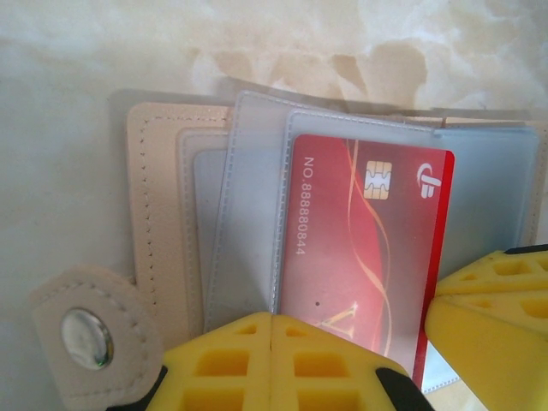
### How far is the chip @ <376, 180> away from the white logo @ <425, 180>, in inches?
around 0.7 inches

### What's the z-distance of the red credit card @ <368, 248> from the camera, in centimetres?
around 10.0 centimetres

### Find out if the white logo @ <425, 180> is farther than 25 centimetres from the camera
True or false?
false

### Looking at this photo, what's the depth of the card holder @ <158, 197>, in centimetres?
around 8.1 centimetres

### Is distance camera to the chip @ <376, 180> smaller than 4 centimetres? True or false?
false

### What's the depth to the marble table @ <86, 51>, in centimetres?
around 7.4 centimetres

